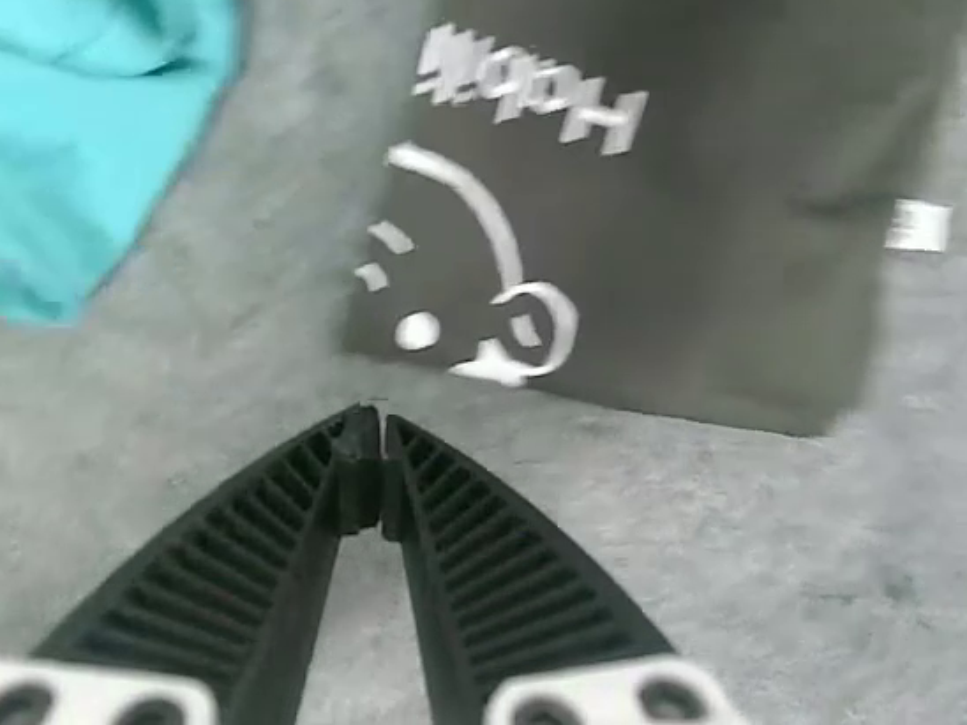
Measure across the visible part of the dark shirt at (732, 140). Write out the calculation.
Actual size ≈ 15.7 cm
Opposite edges: (411, 90), (923, 170)
Size in pixels = sqrt((923 - 411)^2 + (170 - 90)^2) = 518 px
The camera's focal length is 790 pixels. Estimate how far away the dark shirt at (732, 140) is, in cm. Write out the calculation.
Depth = focal length * actual size / size in pixels = 790 * 15.7 / 518 = 23.9 cm
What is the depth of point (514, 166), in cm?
23.4
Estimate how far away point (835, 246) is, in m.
0.237
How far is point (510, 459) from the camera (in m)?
0.272
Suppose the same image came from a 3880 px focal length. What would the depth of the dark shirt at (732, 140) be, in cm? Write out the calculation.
Depth = focal length * actual size / size in pixels = 3880 * 15.7 / 518 = 117.6 cm
